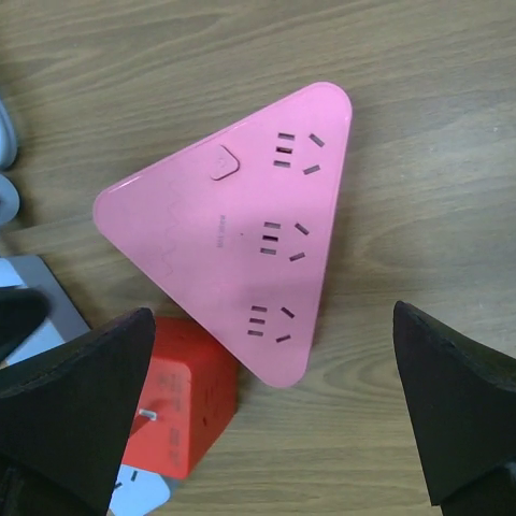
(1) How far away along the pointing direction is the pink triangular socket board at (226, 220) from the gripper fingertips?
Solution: 63 mm.
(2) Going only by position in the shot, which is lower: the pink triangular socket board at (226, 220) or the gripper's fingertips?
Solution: The gripper's fingertips.
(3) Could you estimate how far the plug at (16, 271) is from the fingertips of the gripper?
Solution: 177 mm.
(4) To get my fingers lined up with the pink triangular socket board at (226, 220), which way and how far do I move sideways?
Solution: 23 mm to the left.
